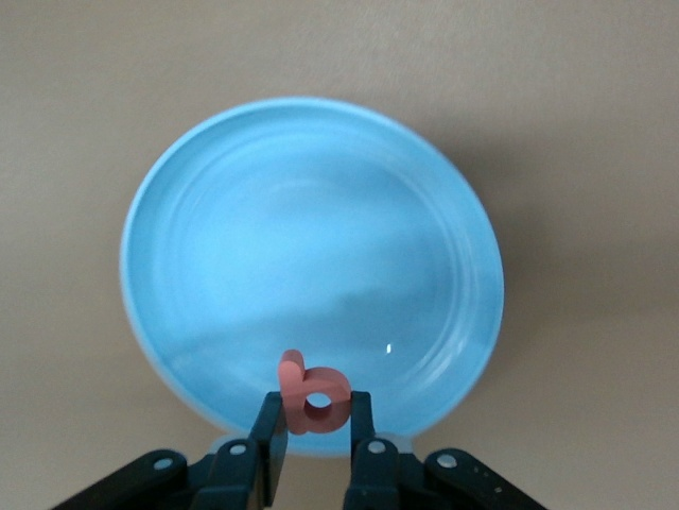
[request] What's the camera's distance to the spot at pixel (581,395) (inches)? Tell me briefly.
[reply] Along the camera's viewing axis, the spot at pixel (581,395) is 9.5 in out.
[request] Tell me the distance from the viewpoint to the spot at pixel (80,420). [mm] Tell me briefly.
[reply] The depth of the spot at pixel (80,420) is 284 mm.
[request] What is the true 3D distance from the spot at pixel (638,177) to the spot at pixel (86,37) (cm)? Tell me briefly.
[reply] Straight-line distance, the spot at pixel (638,177) to the spot at pixel (86,37): 27.9 cm.
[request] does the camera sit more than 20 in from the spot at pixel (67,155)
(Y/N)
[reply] N
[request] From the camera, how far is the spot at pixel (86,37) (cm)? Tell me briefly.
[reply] The distance between the lens and the spot at pixel (86,37) is 20.0 cm.
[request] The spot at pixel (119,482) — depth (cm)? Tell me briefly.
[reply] The depth of the spot at pixel (119,482) is 10.1 cm.
